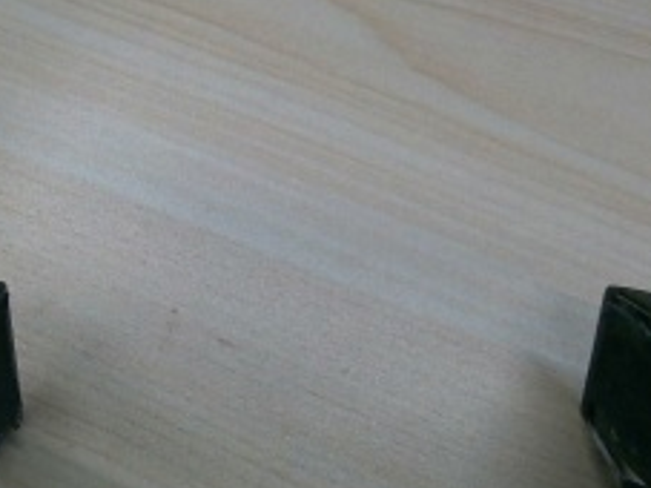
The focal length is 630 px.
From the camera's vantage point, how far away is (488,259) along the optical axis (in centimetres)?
14.7

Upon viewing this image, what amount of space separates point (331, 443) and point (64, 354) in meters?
0.059

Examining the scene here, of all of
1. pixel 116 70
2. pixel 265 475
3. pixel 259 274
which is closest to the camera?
pixel 265 475

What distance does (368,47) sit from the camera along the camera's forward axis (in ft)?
0.576

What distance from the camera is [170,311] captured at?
5.23 inches

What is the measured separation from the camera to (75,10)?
6.81 inches

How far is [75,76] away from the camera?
0.161 meters

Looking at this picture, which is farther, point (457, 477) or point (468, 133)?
point (468, 133)

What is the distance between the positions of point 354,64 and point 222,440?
0.105 m

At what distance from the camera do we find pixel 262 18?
17.7cm

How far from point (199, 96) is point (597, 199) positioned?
0.333 feet

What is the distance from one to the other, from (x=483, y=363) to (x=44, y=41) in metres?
0.140

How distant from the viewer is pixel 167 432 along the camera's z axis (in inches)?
4.75

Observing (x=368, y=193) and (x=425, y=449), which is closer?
(x=425, y=449)

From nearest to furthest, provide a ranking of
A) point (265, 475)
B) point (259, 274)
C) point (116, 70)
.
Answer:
point (265, 475)
point (259, 274)
point (116, 70)

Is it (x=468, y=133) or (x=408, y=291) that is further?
(x=468, y=133)

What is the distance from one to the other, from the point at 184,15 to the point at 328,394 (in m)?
0.114

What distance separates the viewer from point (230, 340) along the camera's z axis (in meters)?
0.131

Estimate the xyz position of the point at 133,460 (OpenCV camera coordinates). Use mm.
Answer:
(-38, 43, 117)

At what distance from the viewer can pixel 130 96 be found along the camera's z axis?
16.0 centimetres

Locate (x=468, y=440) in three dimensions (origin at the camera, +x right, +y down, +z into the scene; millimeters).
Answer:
(28, 39, 127)

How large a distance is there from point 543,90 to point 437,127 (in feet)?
0.104

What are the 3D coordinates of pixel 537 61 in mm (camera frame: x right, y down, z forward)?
(56, -49, 178)
